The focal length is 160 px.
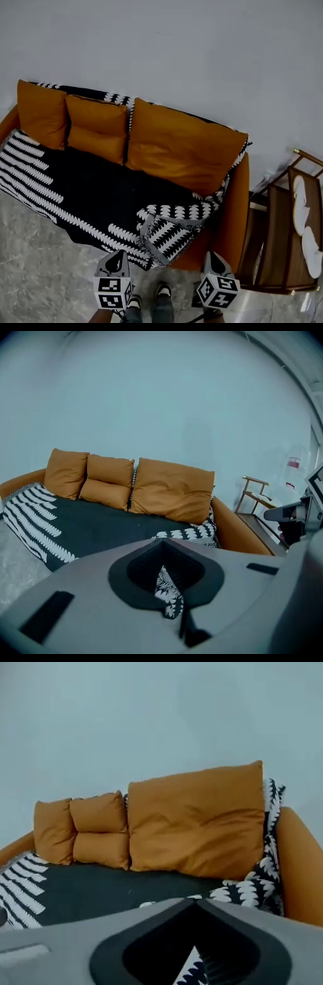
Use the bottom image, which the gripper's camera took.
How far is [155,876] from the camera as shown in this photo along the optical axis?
1.919ft

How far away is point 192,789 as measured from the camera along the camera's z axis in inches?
19.85

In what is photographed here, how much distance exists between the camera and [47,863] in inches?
36.82

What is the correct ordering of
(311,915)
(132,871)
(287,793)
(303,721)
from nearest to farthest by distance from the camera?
(311,915) → (303,721) → (287,793) → (132,871)

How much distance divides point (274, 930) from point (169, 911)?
0.182ft

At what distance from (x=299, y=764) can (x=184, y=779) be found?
1.402 feet

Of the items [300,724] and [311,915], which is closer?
[311,915]

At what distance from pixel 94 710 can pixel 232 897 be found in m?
0.92

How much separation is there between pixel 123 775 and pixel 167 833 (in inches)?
15.07

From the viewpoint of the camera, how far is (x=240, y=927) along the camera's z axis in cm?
6.4

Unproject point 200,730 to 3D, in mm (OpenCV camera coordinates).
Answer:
(132, -346, 546)

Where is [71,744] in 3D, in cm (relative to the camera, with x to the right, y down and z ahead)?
(-50.5, -41.8, 82.8)

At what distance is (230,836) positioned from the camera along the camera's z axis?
44.6 centimetres

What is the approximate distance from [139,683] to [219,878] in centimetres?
79.3

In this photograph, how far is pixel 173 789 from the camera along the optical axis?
0.54 meters

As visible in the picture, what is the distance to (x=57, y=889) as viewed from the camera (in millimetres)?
672

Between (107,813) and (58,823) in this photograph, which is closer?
(107,813)

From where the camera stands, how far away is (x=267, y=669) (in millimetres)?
346

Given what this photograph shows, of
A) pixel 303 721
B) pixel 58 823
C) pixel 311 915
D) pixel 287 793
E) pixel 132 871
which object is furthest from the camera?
pixel 58 823

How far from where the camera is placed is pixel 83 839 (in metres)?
0.83

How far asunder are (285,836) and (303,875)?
0.570 feet

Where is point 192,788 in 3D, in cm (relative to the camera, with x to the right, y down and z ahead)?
(9.5, -11.2, 50.4)

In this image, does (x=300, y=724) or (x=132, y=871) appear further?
(x=132, y=871)
